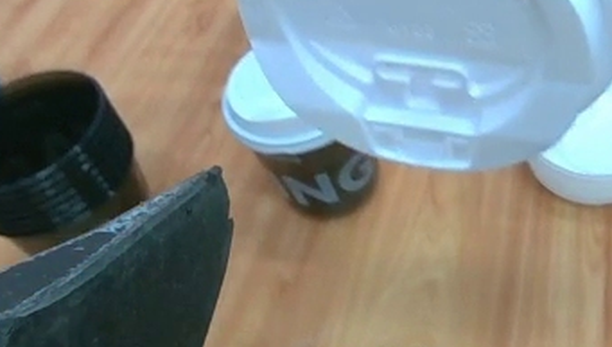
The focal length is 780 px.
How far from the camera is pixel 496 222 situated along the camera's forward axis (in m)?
0.477

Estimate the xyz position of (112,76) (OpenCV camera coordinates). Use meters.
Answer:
(-0.154, -0.081, 0.672)

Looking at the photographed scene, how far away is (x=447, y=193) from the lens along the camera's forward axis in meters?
0.501

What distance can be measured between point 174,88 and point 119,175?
0.193 m

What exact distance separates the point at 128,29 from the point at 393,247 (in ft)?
1.142

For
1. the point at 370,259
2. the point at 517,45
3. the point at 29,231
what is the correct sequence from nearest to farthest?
the point at 517,45
the point at 29,231
the point at 370,259

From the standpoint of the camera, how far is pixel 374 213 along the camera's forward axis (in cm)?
50.8

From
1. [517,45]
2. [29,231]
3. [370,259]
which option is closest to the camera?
[517,45]

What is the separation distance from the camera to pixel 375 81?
0.177m

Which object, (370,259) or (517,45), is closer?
(517,45)

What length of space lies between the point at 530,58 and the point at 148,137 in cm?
48.5

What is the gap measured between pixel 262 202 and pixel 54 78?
151 mm

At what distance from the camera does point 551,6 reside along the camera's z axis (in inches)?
5.40

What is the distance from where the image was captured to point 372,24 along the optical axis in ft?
0.537

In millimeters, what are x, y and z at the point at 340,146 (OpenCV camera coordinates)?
(21, -16, 444)

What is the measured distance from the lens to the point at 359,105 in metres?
0.184

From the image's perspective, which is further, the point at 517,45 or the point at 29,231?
the point at 29,231

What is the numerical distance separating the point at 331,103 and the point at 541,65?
0.053 meters

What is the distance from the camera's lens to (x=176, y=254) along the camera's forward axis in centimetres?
12.7

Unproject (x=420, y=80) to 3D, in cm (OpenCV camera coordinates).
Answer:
(2.6, -2.1, 17.1)

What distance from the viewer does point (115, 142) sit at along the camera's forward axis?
0.455 metres

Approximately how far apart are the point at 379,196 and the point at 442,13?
366 mm
